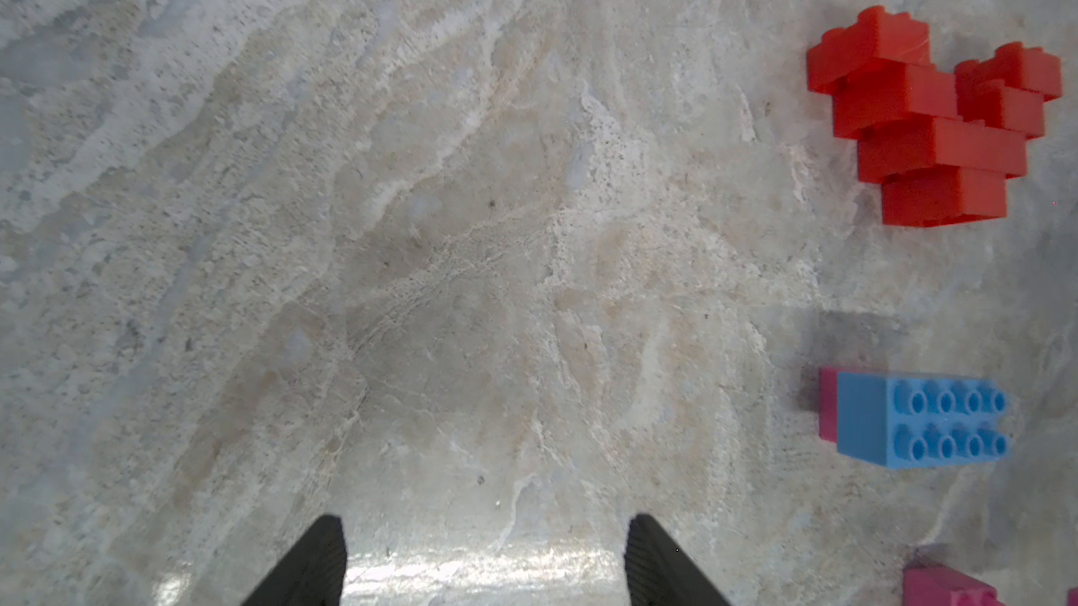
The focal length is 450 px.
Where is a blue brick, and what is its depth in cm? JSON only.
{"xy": [913, 421], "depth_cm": 17.3}
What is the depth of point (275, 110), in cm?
14.8
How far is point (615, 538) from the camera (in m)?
0.176
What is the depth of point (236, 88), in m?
0.145
